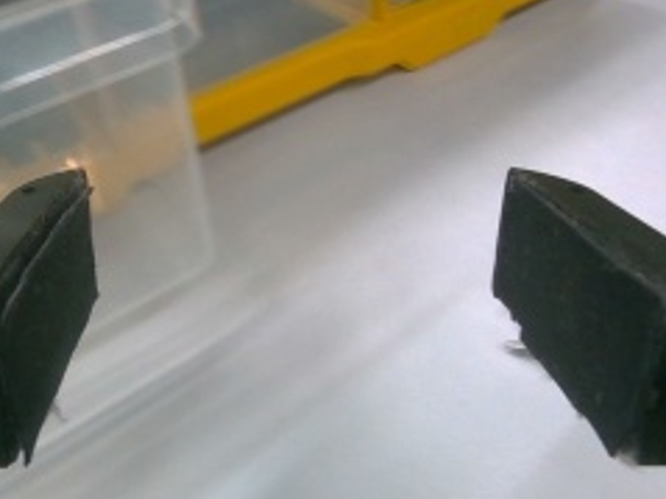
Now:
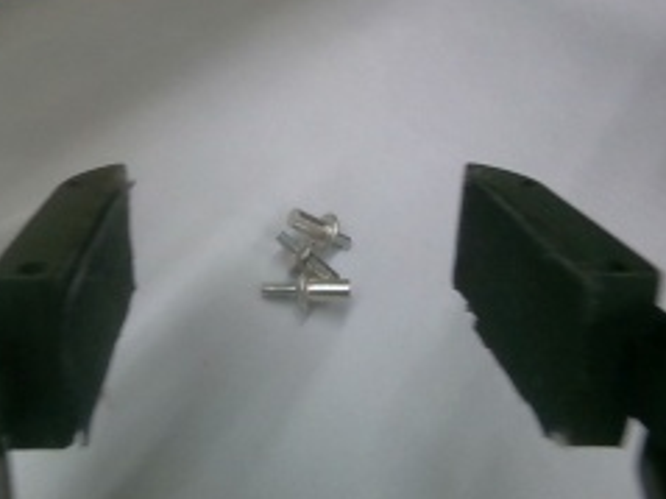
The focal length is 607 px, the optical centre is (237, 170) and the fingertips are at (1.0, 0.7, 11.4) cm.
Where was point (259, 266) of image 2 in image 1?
[501, 328]
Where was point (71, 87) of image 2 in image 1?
[332, 186]
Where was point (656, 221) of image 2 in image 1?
out of view
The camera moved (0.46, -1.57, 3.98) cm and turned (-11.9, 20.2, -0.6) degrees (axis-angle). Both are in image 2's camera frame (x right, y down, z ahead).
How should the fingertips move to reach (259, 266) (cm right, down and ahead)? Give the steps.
Match in image 1: (501, 328)
Lens distortion: small
Corrected for the turn = (501, 328) rotated by (11.9, -20.2, 0.6) degrees = (267, 192)
Disparity in y = 192 − 266 = -74 px
Pixels from centre = 192 − 170 = 22 px
Depth = (focal length × move down − pixels from centre × move ahead) / disparity = (607 × (-1.57) − 22 × 3.98) / (-74) = (-952.99 − 87.56) / (-74) = -1040.55 / (-74) = 14.1 cm
Right of the camera = (x − centre x) × depth / focal length = (259 − 237) × 14.1 / 607 = 0.5 cm
Down from the camera = (y − centre y) × depth / focal length = (266 − 170) × 14.1 / 607 = 2.2 cm
From the fingertips = (right, down, depth) − fingertips = (0.5, 2.2, 14.1) − (1.0, 0.7, 11.4) = (-0.5, 1.5, 2.7) cm
If I closed now, would that point be between the fingertips? no
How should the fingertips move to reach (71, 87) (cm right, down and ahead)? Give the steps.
Match in image 1: (332, 186)
Lens distortion: small
Corrected for the turn = (332, 186) rotated by (11.9, -20.2, 0.6) degrees = (115, 57)
Disparity in x = 115 − 71 = 44 px
Pixels from centre = 115 − 237 = -122 px
Depth = (focal length × move right − pixels from centre × move ahead) / disparity = (607 × 0.46 − (-122) × 3.98) / 44 = (279.22 − (-485.56)) / 44 = 764.78 / 44 = 17.4 cm
Right of the camera = (x − centre x) × depth / focal length = (71 − 237) × 17.4 / 607 = -4.8 cm
Down from the camera = (y − centre y) × depth / focal length = (87 − 170) × 17.4 / 607 = -2.4 cm
From the fingertips = (right, down, depth) − fingertips = (-4.8, -2.4, 17.4) − (1.0, 0.7, 11.4) = (-5.8, -3.1, 6.0) cm
If I closed now, would that point be between the fingertips? no
